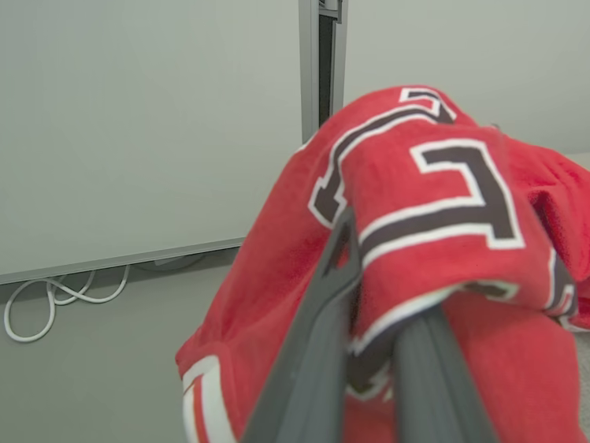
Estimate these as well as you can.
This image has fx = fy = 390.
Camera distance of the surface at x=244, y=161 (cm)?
About 68.7 cm from the camera.
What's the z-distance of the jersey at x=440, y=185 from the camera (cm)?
Its depth is about 7.1 cm.
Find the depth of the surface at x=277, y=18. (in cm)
I'd say 56.5 cm.
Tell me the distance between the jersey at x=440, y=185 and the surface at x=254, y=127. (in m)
~0.610 m
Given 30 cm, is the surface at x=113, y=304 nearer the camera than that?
no
